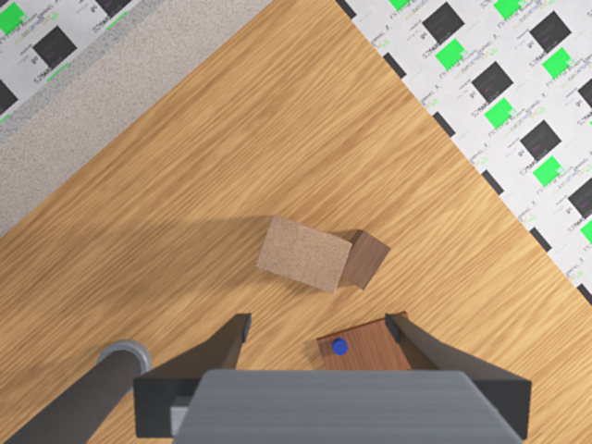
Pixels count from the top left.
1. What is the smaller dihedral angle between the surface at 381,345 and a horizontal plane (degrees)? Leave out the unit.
0
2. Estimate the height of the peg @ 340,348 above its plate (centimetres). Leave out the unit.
1.4
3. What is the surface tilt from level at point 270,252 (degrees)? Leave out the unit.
0
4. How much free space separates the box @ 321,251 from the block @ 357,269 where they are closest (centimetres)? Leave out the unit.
1.4
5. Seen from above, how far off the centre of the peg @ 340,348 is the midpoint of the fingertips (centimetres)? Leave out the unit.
19.8
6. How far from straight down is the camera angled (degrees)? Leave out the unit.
2
